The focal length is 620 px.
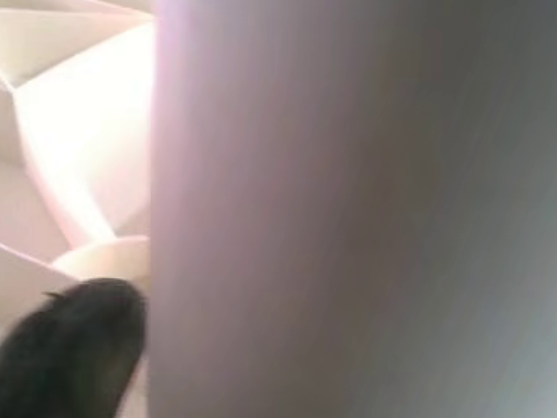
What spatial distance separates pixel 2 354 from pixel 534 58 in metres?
0.061

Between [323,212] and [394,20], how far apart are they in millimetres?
14

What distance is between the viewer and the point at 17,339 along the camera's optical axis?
0.229ft

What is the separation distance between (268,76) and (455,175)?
0.014 m

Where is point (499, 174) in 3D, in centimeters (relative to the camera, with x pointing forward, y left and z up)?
(4.2, -1.5, 0.2)

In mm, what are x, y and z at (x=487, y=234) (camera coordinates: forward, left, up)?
(45, -15, -2)

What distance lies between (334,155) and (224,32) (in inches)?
0.48

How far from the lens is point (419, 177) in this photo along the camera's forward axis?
0.042 meters

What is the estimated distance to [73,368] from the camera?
68mm

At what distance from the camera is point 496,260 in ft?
0.151

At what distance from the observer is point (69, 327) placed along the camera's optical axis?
71 millimetres

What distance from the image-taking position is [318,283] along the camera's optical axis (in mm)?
48

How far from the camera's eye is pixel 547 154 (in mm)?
42

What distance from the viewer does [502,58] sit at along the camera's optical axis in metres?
0.038

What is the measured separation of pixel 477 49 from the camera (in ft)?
0.124

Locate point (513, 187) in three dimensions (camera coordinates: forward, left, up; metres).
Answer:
(0.043, -0.016, 0.001)

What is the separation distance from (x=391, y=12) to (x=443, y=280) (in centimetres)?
2.0
